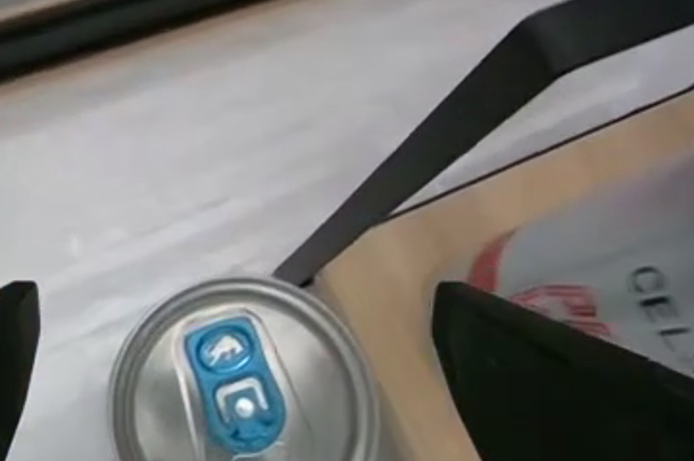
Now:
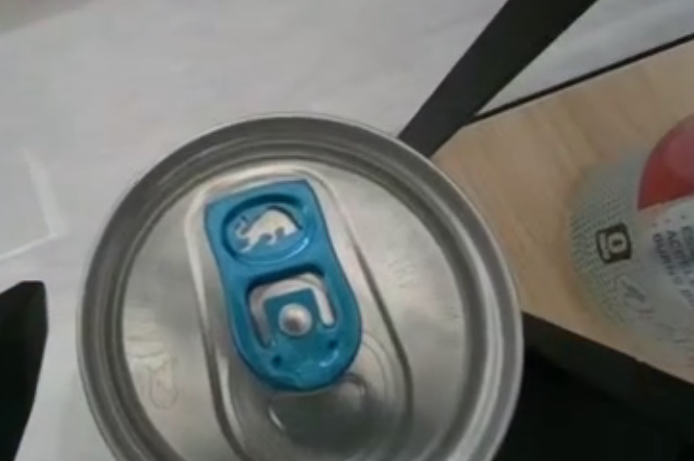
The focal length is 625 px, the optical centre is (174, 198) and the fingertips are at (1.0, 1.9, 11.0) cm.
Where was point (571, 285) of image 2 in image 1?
[428, 354]
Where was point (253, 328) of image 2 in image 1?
[218, 414]
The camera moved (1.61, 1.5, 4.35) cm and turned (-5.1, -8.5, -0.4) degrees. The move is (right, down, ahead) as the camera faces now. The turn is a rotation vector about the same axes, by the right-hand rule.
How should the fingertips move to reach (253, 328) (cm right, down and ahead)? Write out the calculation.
Same point in image 1: (218, 414)
Lens distortion: small
Without the rotation = (218, 414) rotated by (5.1, 8.5, 0.4) degrees = (309, 358)
Parallax in x = 309 - 253 = 56 px
Pixels from centre = 309 - 174 = 135 px
Depth = (focal length * move right - pixels from centre * move ahead) / parallax = (625 * 1.61 - 135 * 4.35) / 56 = (1006.25 - 587.25) / 56 = 419 / 56 = 7.5 cm
Right of the camera = (x - centre x) * depth / focal length = (253 - 174) * 7.5 / 625 = 0.9 cm
Down from the camera = (y - centre y) * depth / focal length = (328 - 198) * 7.5 / 625 = 1.6 cm
From the fingertips = (right, down, depth) - fingertips = (0.9, 1.6, 7.5) - (1.0, 1.9, 11.0) = (-0.1, -0.3, -3.5) cm
Between the fingers? maybe
